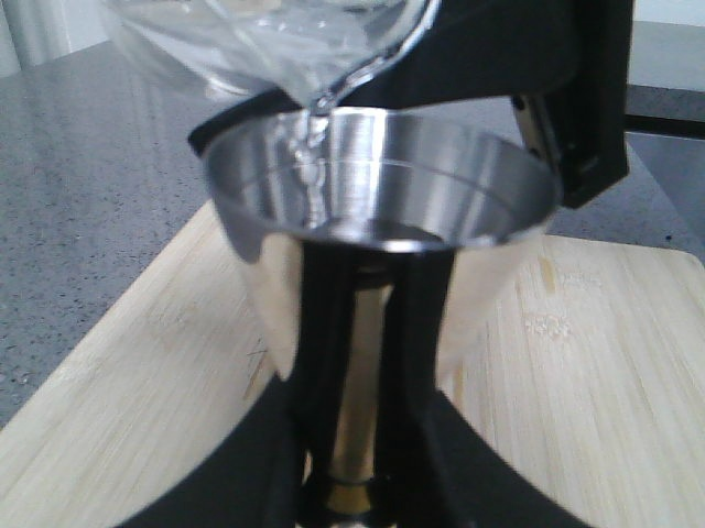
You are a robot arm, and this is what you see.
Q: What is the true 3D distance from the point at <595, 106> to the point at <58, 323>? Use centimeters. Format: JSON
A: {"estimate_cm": 23.8}
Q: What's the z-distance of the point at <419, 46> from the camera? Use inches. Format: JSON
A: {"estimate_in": 3.8}
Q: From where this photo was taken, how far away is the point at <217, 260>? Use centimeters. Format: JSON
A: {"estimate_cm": 27.1}
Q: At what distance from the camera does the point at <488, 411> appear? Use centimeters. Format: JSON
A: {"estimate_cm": 19.8}
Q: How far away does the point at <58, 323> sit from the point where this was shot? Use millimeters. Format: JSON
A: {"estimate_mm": 251}
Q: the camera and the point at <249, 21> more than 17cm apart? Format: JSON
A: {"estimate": false}
